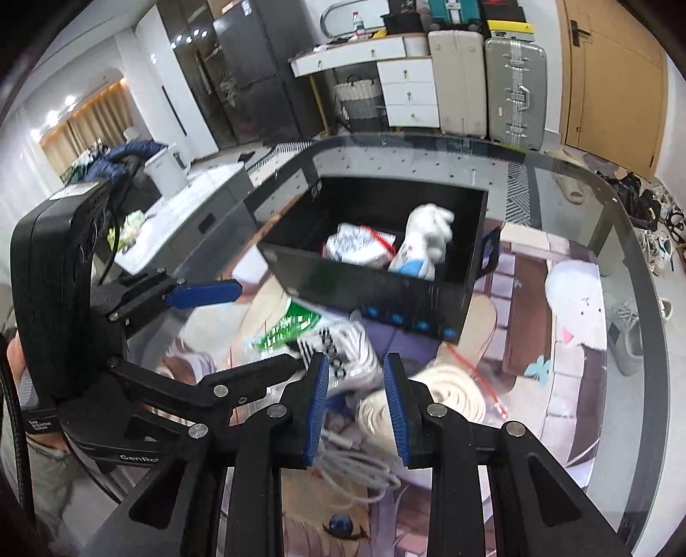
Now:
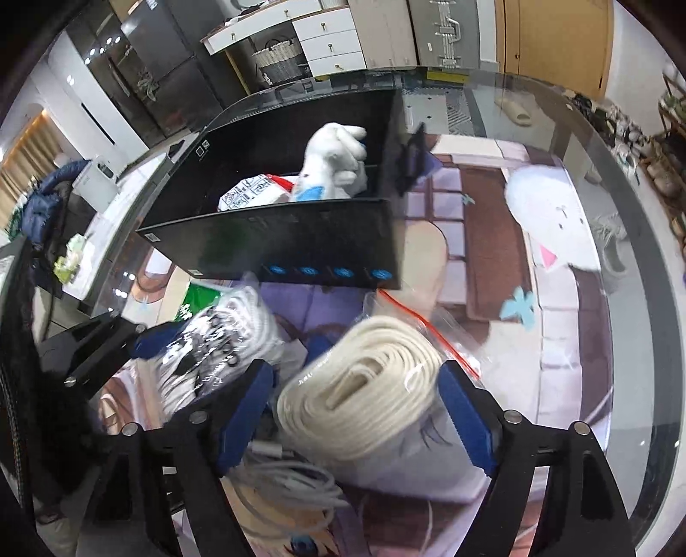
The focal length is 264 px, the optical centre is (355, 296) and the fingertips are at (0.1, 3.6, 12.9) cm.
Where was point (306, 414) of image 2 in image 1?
[381, 420]
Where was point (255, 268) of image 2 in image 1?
[355, 305]
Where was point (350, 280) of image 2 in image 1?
[425, 331]
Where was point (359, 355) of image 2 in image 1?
[430, 388]
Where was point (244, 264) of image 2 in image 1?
[345, 299]
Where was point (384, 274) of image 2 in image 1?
[451, 332]
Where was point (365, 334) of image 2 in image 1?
[437, 374]
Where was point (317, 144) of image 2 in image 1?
[420, 223]
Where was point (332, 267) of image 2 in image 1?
[415, 319]
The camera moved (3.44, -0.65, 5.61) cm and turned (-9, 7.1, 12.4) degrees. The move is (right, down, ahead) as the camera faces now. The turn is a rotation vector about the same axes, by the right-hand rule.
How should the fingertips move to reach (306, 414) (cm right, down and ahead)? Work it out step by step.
In image 1: (381, 420)
Lens distortion: too large to triangulate
Depth by eye ~ 11.6 cm
Right of the camera ~ -2.4 cm
Down from the camera ~ 5.7 cm
From the fingertips = (right, down, depth) - fingertips = (-2.4, 5.7, 11.6) - (0.1, 3.6, 12.9) = (-2.5, 2.1, -1.3) cm
Between the fingers? maybe
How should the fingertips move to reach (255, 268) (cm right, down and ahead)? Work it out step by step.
In image 1: (355, 305)
Lens distortion: too large to triangulate
Depth by eye ~ 15.4 cm
Right of the camera ~ -6.2 cm
Down from the camera ~ -1.8 cm
From the fingertips = (right, down, depth) - fingertips = (-6.2, -1.8, 15.4) - (0.1, 3.6, 12.9) = (-6.3, -5.4, 2.5) cm
Between the fingers? no
